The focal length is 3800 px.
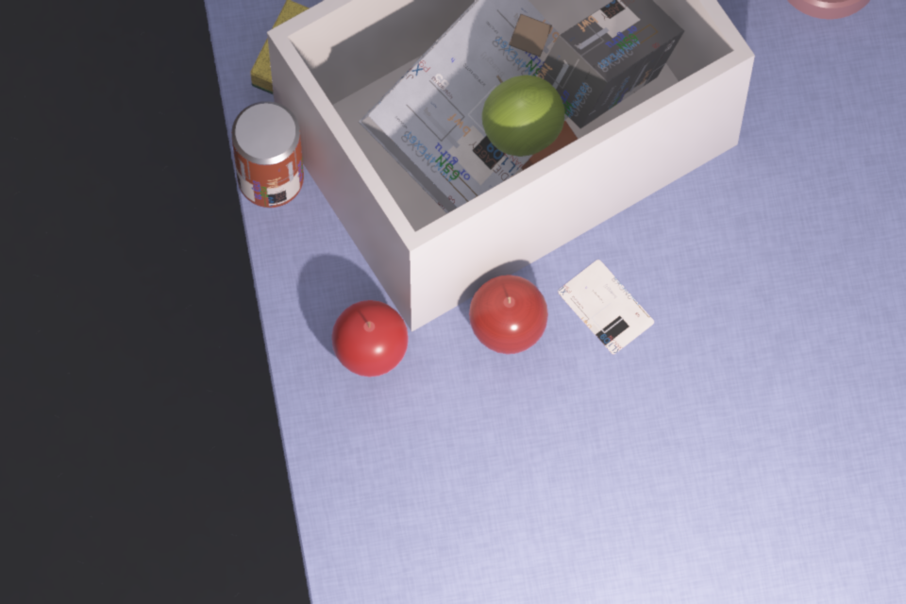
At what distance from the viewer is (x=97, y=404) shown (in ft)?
14.908

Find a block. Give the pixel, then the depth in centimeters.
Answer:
(529, 35), 363.1 centimeters

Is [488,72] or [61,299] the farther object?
[61,299]

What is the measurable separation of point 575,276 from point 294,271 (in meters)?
0.276

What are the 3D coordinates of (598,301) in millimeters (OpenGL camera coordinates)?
(143, 0, -3725)

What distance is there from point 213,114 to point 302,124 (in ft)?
3.349

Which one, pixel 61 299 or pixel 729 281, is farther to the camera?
pixel 61 299

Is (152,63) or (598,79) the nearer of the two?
(598,79)

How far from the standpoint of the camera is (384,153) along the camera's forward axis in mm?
3776

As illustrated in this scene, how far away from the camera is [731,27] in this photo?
3.587 m

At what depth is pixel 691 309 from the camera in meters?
3.724

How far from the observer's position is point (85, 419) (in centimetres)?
453.7

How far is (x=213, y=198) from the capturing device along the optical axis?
4.635 m

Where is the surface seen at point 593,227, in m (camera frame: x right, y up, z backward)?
(0.139, 0.073, -3.753)

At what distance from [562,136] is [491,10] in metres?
0.143

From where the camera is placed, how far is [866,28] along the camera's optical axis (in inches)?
150.70

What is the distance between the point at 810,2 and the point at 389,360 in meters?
0.571

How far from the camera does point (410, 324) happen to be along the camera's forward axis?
12.143ft

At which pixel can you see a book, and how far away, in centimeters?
(452, 104), 363.1 centimeters
